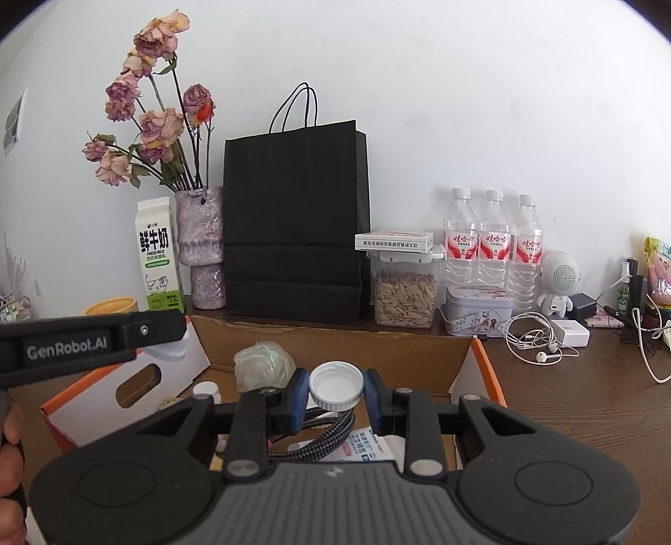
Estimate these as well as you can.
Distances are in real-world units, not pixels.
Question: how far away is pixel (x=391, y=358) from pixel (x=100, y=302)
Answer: About 458 millimeters.

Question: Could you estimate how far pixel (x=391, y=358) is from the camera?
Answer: About 310 millimeters.

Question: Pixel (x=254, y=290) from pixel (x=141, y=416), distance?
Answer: About 334 millimeters.

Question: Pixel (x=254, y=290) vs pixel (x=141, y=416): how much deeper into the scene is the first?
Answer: About 301 millimeters.

